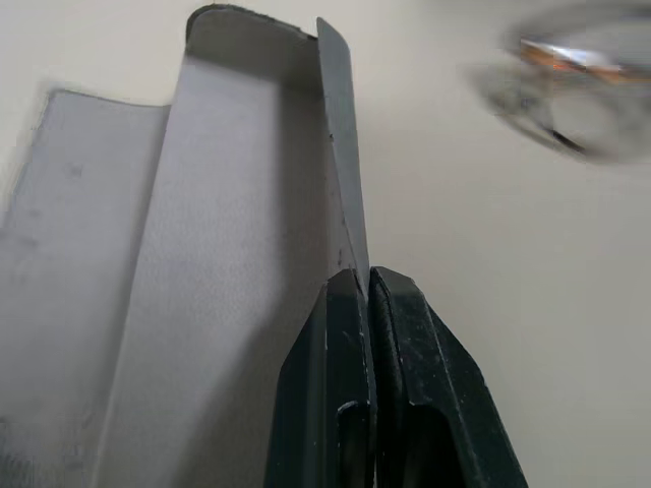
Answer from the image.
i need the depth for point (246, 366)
0.093 m.
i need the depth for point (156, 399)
0.087 m.
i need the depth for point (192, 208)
0.115 m.
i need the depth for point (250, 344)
0.096 m.
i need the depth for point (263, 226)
0.116 m.
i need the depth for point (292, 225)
0.117 m.
